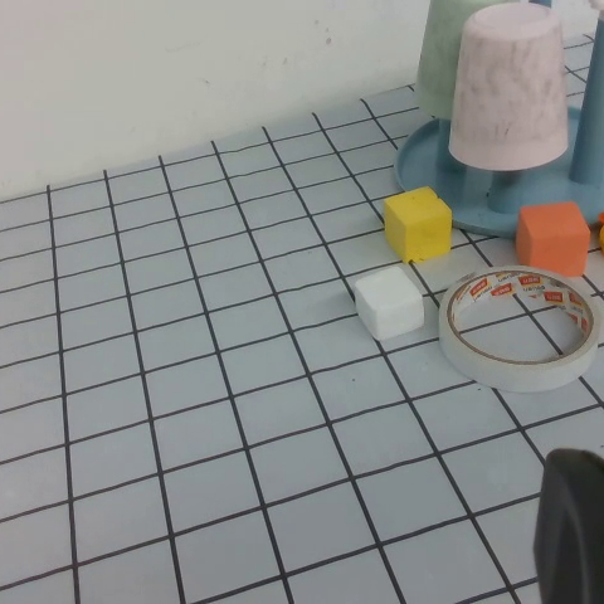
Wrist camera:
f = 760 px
width across the orange block at pixel 553,235 (centimetres) = 4.5
measured depth of the tape roll at pixel 514,376 (centimetres) = 42.1
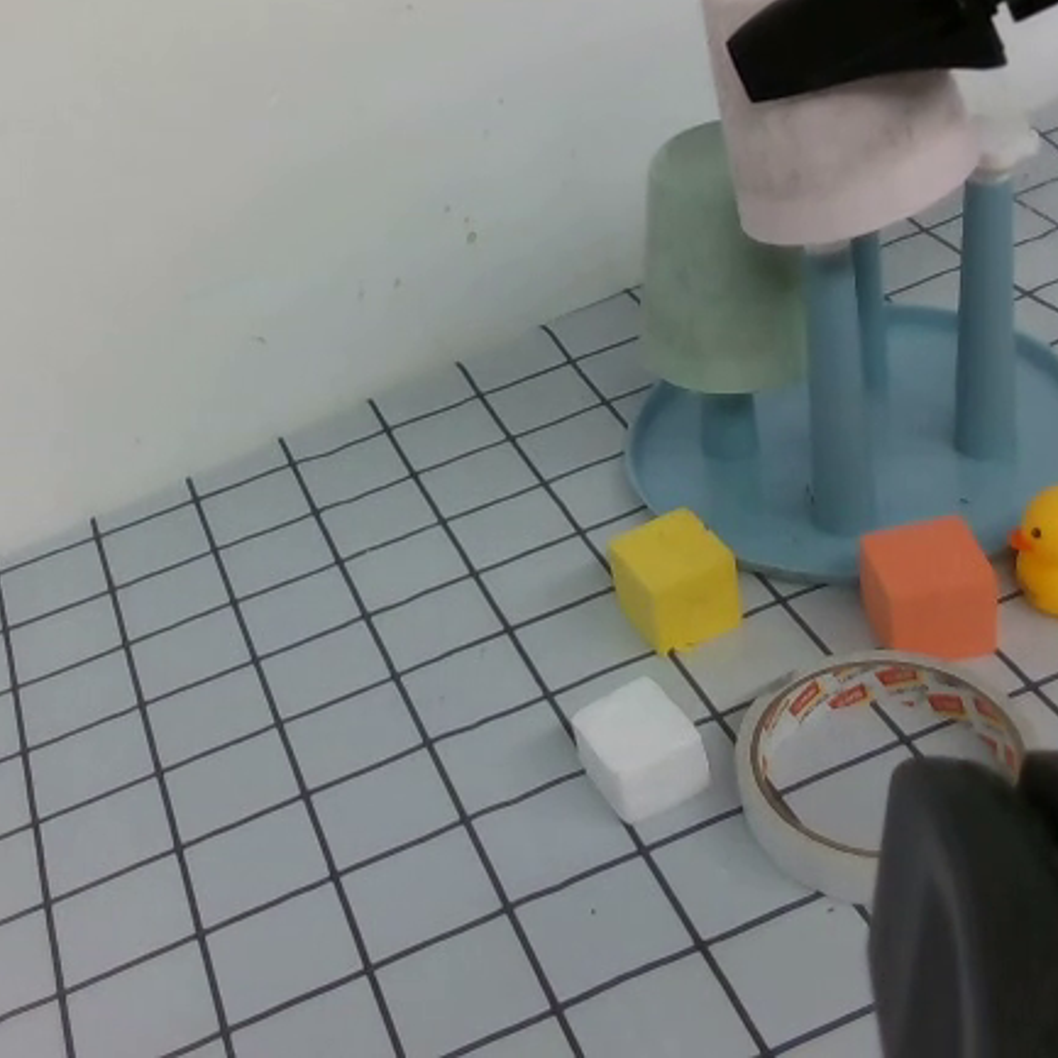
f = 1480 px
measured depth of the tape roll at pixel 851,680 (centimetres) = 50.1
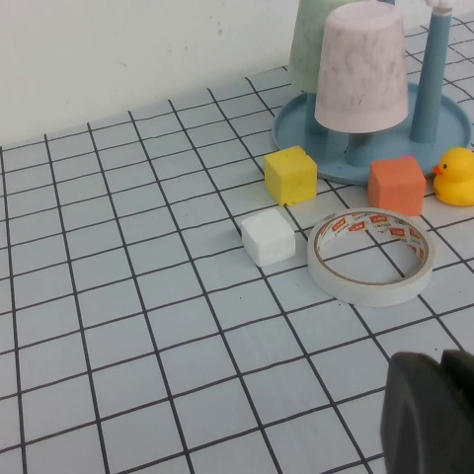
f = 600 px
measured depth of the orange block at pixel 395,180 (centimetres) = 47.7
